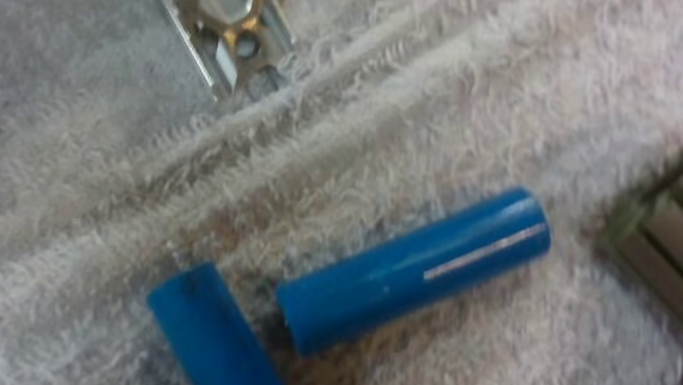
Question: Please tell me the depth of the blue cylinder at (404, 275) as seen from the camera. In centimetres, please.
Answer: 16.9

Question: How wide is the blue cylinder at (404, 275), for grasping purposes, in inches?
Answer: 0.7

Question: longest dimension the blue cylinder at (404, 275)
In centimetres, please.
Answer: 6.5

